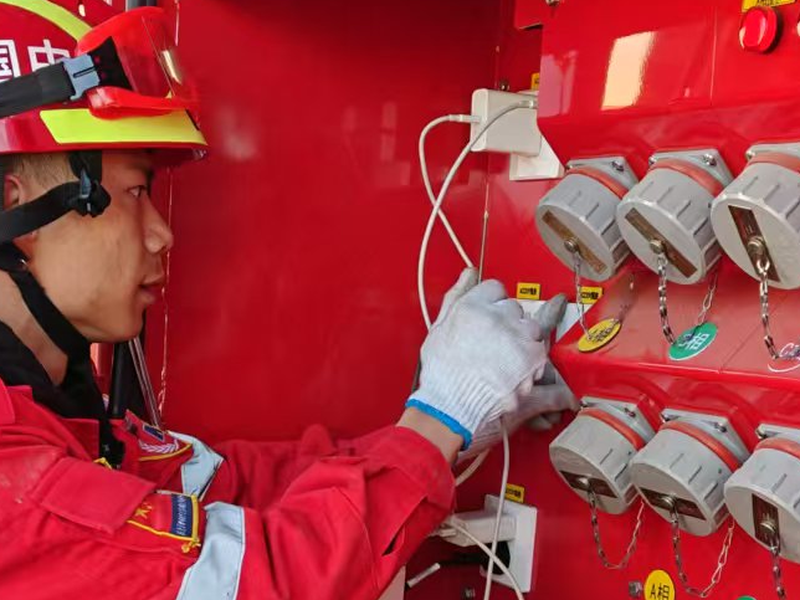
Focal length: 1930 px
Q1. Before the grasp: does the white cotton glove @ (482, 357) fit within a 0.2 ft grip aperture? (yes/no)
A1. no

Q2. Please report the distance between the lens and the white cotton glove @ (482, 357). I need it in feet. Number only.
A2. 4.9

